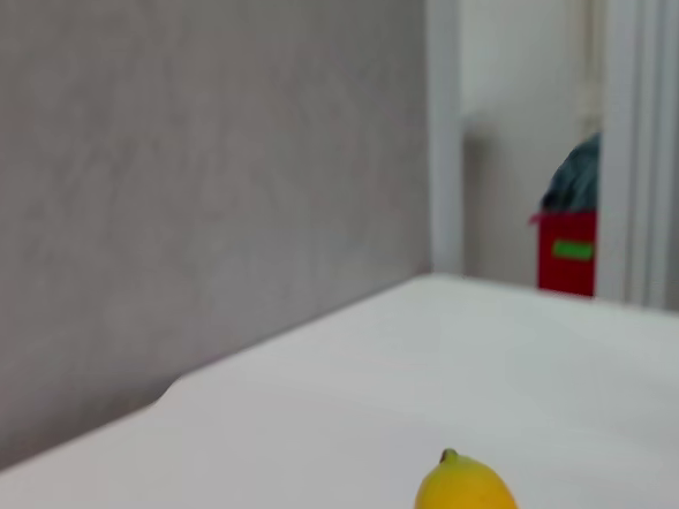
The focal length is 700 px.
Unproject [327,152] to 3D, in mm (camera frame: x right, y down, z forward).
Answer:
(-11, -96, 662)

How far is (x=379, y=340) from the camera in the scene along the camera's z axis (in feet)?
2.06

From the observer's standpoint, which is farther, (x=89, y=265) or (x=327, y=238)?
(x=327, y=238)

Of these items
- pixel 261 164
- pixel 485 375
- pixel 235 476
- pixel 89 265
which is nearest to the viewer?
pixel 235 476

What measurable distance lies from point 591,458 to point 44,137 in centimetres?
39.7

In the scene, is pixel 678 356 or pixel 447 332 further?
pixel 447 332

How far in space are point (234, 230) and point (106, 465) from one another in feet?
0.71

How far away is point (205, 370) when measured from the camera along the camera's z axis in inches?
23.44

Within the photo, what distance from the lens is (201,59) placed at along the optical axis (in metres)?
0.54

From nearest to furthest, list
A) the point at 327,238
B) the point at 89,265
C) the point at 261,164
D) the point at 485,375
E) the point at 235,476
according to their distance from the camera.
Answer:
the point at 235,476, the point at 89,265, the point at 485,375, the point at 261,164, the point at 327,238

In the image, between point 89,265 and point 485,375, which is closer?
point 89,265

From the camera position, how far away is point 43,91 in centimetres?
45.6

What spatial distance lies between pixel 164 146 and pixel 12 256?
5.37 inches

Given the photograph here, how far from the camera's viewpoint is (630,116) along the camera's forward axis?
83.4cm

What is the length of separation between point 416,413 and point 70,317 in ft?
0.83

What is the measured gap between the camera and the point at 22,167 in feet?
1.48

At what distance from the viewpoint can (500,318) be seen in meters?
0.66

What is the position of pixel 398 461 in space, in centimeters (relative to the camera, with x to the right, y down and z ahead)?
(3.6, 12.8, 43.4)

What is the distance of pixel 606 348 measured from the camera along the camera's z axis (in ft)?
1.89

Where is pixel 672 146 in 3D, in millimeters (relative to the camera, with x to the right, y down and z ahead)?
(382, -124, 825)

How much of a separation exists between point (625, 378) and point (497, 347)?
0.11m

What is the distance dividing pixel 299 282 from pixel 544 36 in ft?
3.59

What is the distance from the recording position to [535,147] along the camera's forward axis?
159.9cm
